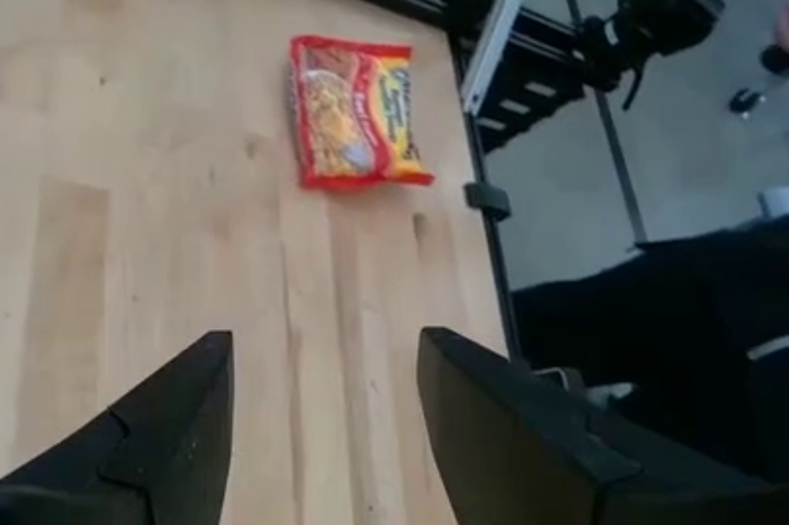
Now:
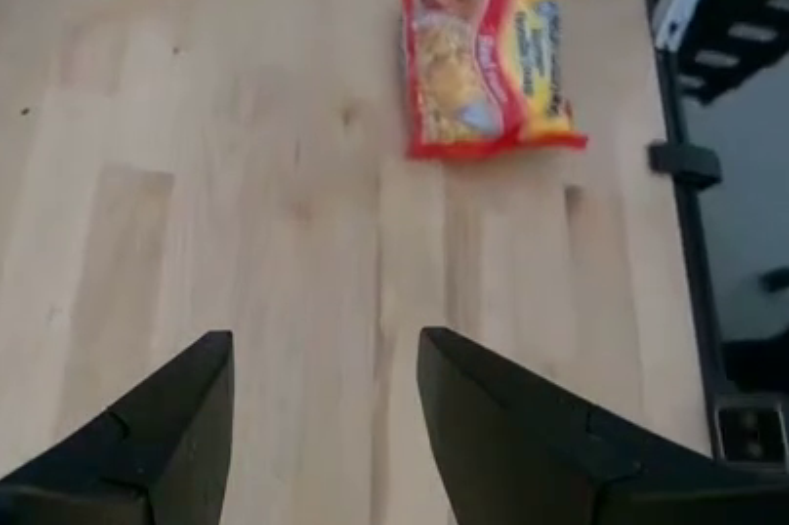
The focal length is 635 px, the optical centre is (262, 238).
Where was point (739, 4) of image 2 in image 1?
[507, 85]
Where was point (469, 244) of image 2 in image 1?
[349, 258]
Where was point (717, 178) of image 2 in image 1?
[508, 213]
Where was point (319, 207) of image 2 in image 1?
[234, 225]
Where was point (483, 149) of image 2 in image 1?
[358, 182]
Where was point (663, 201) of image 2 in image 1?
[476, 228]
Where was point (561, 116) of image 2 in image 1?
[413, 159]
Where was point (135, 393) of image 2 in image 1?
on the gripper
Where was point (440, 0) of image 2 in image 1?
[322, 59]
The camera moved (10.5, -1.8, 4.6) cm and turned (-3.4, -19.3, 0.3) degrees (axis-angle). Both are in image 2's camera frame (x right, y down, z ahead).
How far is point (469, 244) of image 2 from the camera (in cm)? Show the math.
In image 1: (349, 258)
Lens distortion: small
With the camera's turn undone = (349, 258) rotated by (3.4, 19.3, -0.3) degrees = (587, 219)
Shift in x = 587 − 469 = 118 px
Pixels from centre = 587 − 262 = 325 px
Depth = (focal length × move right − pixels from centre × move ahead) ÷ shift = (635 × 10.5 − 325 × 4.6) ÷ 118 = (6667.5 − 1495) ÷ 118 = 5172.5 ÷ 118 = 43.8 cm
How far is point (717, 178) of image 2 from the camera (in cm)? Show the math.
In image 1: (508, 213)
Lens distortion: small
With the camera's turn undone = (508, 213) rotated by (3.4, 19.3, -0.3) degrees = (806, 163)
Shift in x = 806 − 717 = 89 px
Pixels from centre = 806 − 262 = 544 px
Depth = (focal length × move right − pixels from centre × move ahead) ÷ shift = (635 × 10.5 − 544 × 4.6) ÷ 89 = (6667.5 − 2502.4) ÷ 89 = 4165.1 ÷ 89 = 46.8 cm
